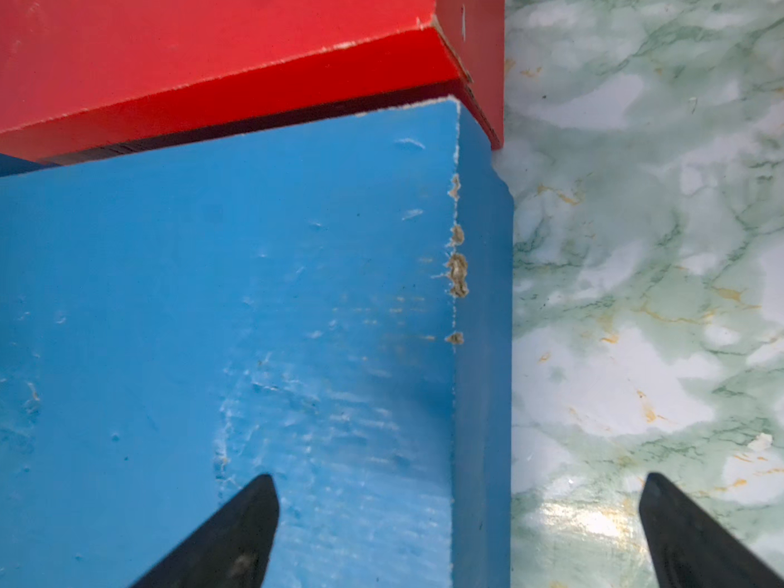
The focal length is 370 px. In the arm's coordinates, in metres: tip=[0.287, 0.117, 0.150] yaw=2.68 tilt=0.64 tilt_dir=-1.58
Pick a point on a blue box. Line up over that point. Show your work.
Blue box: pixel (233, 309)
Going straight down, the gripper lands at: (522, 397)
Error right in the picture ≈ -0.100 m
Error up in the picture ≈ 0.045 m
Picture right, in the arm's axes = (cos(yaw), sin(yaw)) = (cos(2.68), sin(2.68)) = (-0.895, 0.445)
Picture up, in the arm's axes = (-sin(yaw), cos(yaw)) = (-0.445, -0.895)
Move = error right × picture right + error up × picture up = -0.100 × (-0.895, 0.445) + 0.045 × (-0.445, -0.895) = (0.069, -0.085) m
Goal = tip + move = (0.287, 0.117) + (0.069, -0.085) = (0.356, 0.032) m
Length of the move = √(0.069² + (-0.085)²) = 0.109 m
Lined up before moving (within 0.02 m)? 0.109 ≥ 0.02, so no
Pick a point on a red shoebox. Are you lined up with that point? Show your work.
Red shoebox: pixel (125, 53)
Going straight down, the gripper lands at: (522, 397)
Error right in the picture ≈ -0.173 m
Error up in the picture ≈ 0.162 m
Picture right, in the arm's axes = (cos(yaw), sin(yaw)) = (cos(2.68), sin(2.68)) = (-0.895, 0.445)
Picture up, in the arm's axes = (-sin(yaw), cos(yaw)) = (-0.445, -0.895)
Move = error right × picture right + error up × picture up = -0.173 × (-0.895, 0.445) + 0.162 × (-0.445, -0.895) = (0.083, -0.222) m
Goal = tip + move = (0.287, 0.117) + (0.083, -0.222) = (0.370, -0.105) m
Length of the move = √(0.083² + (-0.222)²) = 0.237 m
Lined up (within 0.02 m)? 0.237 ≥ 0.02, so no
